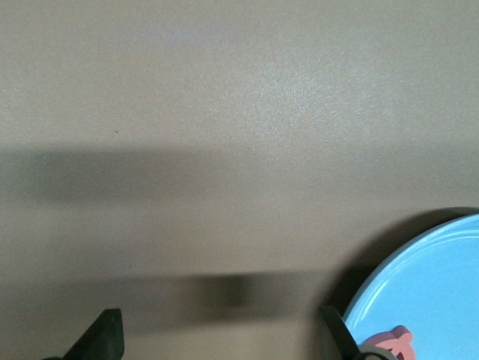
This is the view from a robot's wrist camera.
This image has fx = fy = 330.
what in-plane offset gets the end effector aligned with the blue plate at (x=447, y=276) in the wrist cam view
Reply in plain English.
The end effector points straight at the blue plate at (x=447, y=276) after shifting 140 millimetres right and 1 millimetre up.

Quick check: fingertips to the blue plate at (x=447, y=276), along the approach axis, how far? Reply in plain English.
The blue plate at (x=447, y=276) lies ahead of the gripper tips, along the gripper axis, by 42 millimetres.

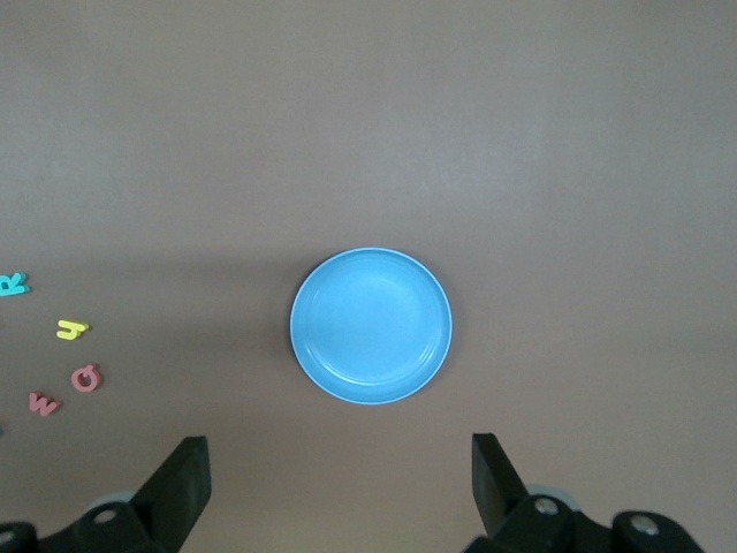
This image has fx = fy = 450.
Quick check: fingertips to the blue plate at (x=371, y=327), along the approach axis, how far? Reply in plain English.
The blue plate at (x=371, y=327) lies ahead of the gripper tips, along the gripper axis, by 396 millimetres.

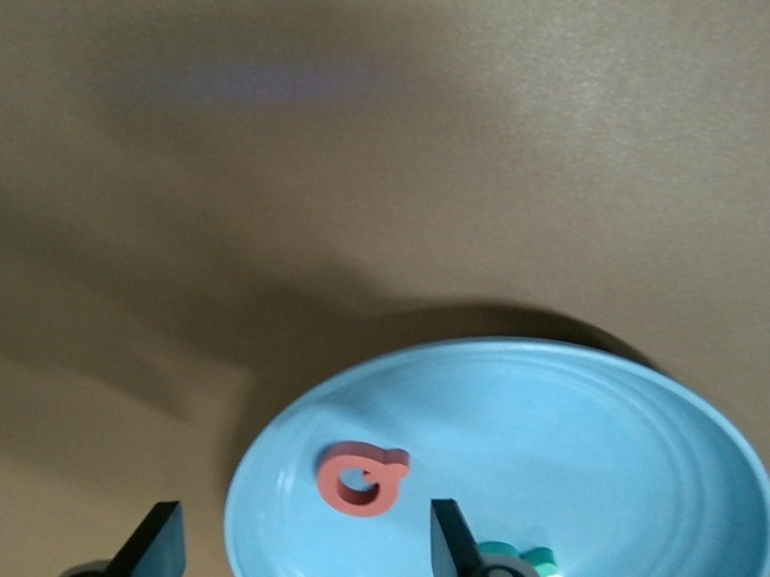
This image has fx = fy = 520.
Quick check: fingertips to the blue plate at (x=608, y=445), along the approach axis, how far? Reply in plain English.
The blue plate at (x=608, y=445) lies ahead of the gripper tips, along the gripper axis, by 25 millimetres.

